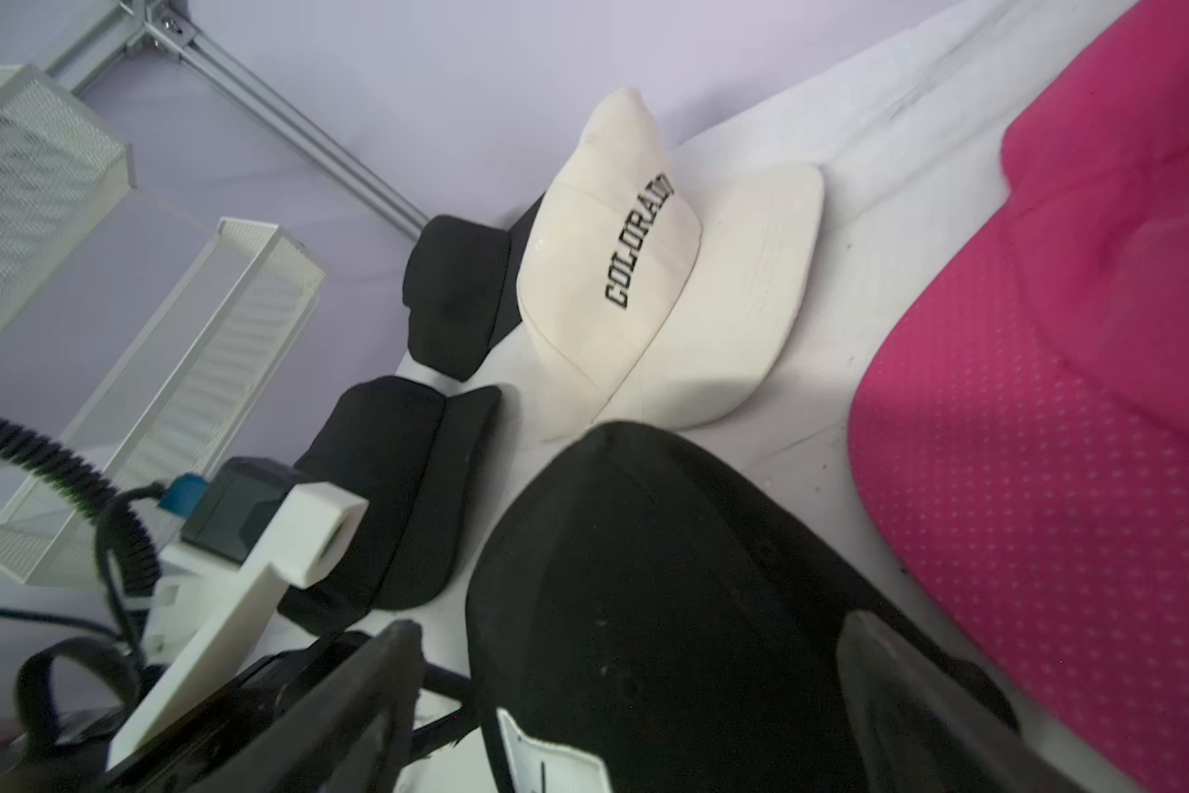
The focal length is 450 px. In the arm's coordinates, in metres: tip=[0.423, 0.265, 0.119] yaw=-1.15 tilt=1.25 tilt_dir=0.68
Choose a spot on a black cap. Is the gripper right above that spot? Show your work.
Black cap: at (464, 260)
Spot straight below the gripper: (713, 668)
Error right in the image ≈ -0.240 m
Error up in the image ≈ 0.369 m
Image right, in the arm's axes = (cos(yaw), sin(yaw)) = (cos(-1.15), sin(-1.15)) = (0.408, -0.913)
Image up, in the arm's axes = (-sin(yaw), cos(yaw)) = (0.913, 0.408)
Move = error right × image right + error up × image up = -0.240 × (0.408, -0.913) + 0.369 × (0.913, 0.408) = (0.239, 0.370) m
Target = tip + move = (0.423, 0.265) + (0.239, 0.370) = (0.662, 0.635) m
Distance to move = √(0.239² + 0.370²) = 0.440 m
Lined up (within 0.02 m)? 0.440 ≥ 0.02, so no
